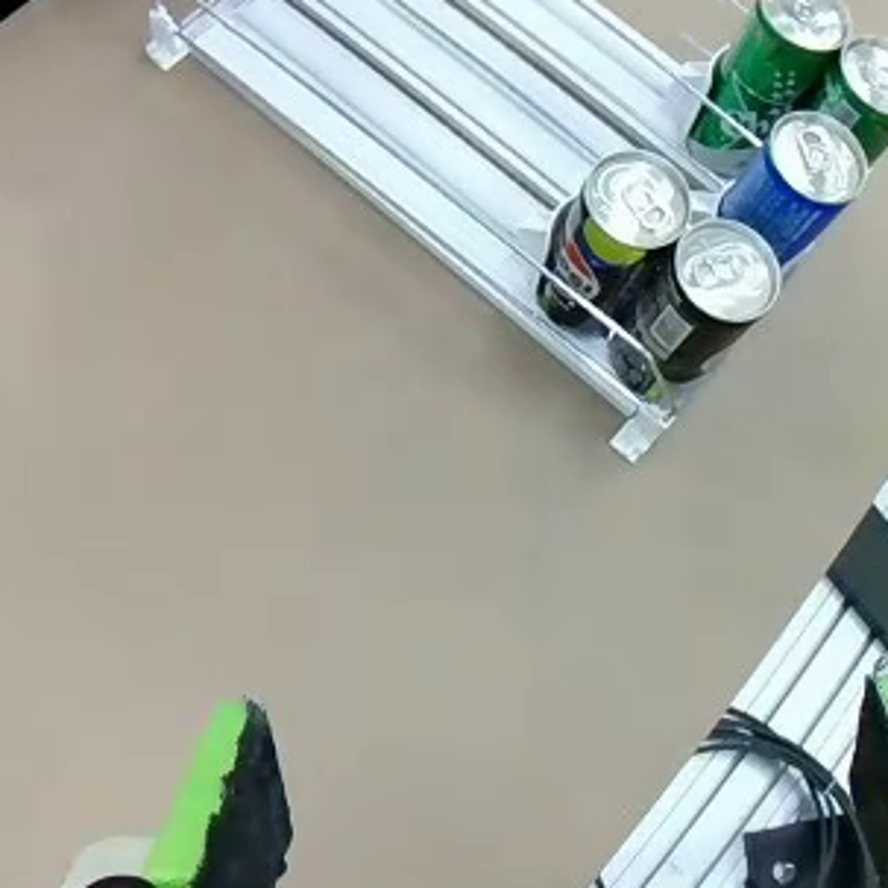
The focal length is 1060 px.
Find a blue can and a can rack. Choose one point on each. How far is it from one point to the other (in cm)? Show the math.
Blue can: at (804, 174), depth ≈ 47.8 cm
Can rack: at (446, 71), depth ≈ 62.2 cm
Gap in the image plane ≈ 20.0 cm
Depth gap = 62.2 − 47.8 = 14.4 cm
Straight-line distance = √(gap in the image plane² + depth gap²) = √(20.0² + 14.4²) = 24.6 cm
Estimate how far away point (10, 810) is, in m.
0.460
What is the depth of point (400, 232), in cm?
58.8
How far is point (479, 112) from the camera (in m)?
0.616
